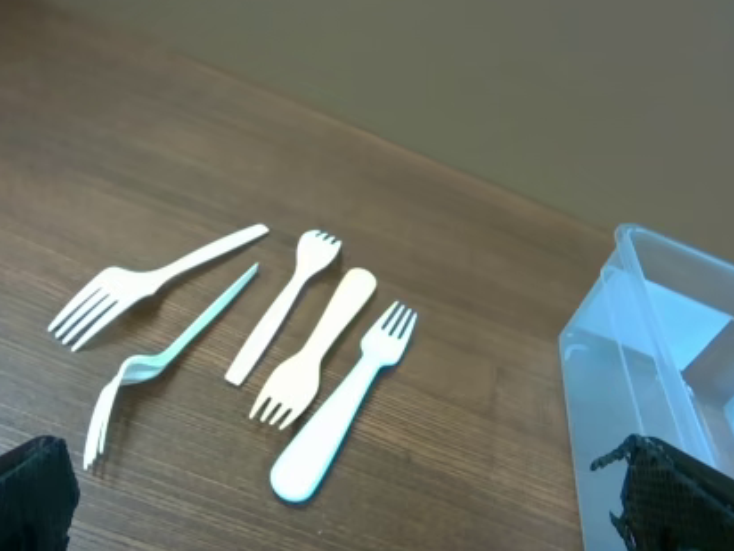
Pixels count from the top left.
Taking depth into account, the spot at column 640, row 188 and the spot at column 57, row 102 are twenty-two inches apart.
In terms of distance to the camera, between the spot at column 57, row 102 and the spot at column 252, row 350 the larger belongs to the spot at column 57, row 102.
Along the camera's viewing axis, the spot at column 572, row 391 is fifteen inches out.
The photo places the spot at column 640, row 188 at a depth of twenty-four inches.
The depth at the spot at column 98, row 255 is thirteen inches.
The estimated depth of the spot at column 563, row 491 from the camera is thirteen inches.
